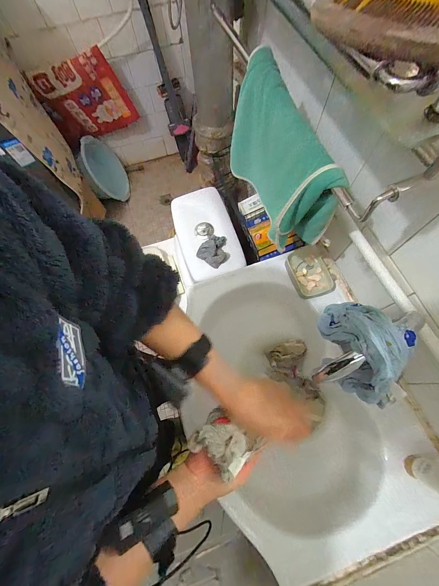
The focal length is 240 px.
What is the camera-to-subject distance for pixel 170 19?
115.3 centimetres

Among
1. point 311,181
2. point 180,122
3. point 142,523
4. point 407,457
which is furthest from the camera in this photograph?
point 180,122

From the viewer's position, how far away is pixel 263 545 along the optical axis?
45.2 cm

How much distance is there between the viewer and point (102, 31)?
3.893ft

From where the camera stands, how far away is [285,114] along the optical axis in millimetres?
363

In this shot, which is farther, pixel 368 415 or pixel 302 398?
pixel 302 398

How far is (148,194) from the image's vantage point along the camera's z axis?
1.751 meters

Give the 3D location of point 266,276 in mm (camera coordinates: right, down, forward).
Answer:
(124, -44, 636)

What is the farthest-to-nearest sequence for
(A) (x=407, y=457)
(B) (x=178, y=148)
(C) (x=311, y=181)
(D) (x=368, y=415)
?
1. (B) (x=178, y=148)
2. (D) (x=368, y=415)
3. (A) (x=407, y=457)
4. (C) (x=311, y=181)

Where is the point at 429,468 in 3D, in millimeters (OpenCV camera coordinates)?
(366, 305, 423)

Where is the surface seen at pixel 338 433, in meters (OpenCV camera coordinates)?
(0.280, 0.329, 0.570)

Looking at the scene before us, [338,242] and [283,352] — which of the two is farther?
[283,352]

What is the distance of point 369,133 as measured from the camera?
0.403m

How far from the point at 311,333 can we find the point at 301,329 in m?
0.027

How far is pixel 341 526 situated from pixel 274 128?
71.4 cm

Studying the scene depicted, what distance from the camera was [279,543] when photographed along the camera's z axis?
0.451 m

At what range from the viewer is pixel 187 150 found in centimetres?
168.3

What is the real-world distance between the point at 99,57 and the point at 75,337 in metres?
1.612

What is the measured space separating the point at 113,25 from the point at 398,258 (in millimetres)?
1646

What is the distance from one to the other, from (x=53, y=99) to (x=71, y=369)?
5.756 feet

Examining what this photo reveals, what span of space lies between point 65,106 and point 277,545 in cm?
199.1

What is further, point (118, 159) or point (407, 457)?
point (118, 159)

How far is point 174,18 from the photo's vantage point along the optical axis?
3.769 ft
